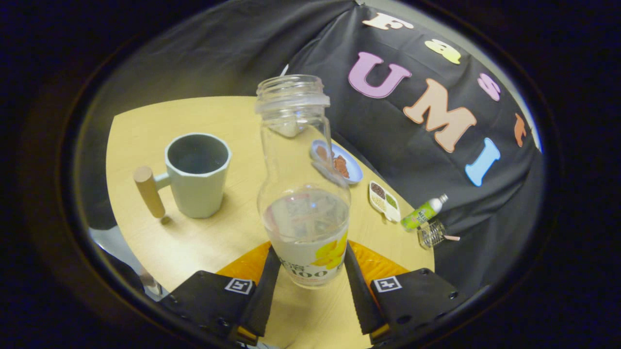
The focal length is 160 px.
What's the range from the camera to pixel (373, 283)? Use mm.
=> 66 millimeters
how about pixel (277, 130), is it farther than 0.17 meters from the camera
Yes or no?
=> no
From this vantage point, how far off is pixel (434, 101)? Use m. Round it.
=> 0.48 meters
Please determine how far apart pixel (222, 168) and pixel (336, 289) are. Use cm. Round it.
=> 27 centimeters
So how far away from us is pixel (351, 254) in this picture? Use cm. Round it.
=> 11 centimeters
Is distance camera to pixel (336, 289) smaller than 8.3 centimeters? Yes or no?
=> no
